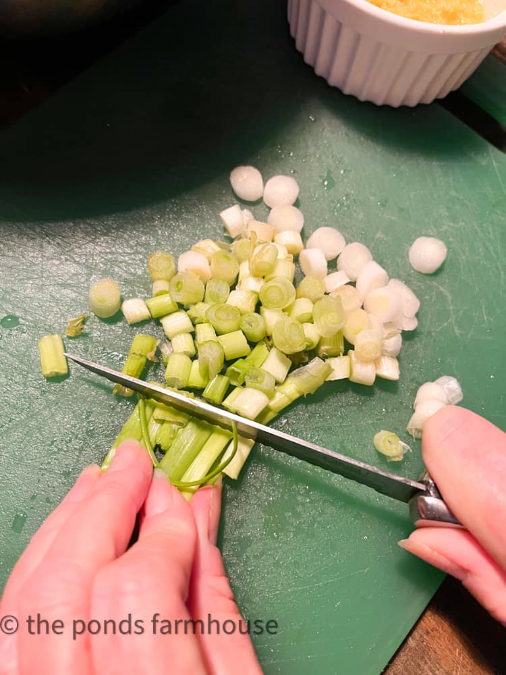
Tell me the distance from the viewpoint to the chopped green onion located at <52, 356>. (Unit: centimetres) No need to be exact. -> The chopped green onion located at <52, 356> sits about 30 centimetres away.
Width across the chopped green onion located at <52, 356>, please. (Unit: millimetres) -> Somewhere near 8 millimetres.
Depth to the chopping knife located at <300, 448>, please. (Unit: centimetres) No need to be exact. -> It's 28 centimetres away.
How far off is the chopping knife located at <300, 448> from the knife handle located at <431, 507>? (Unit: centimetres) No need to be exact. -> approx 5 centimetres
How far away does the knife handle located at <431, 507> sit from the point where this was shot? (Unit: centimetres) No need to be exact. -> 26 centimetres.
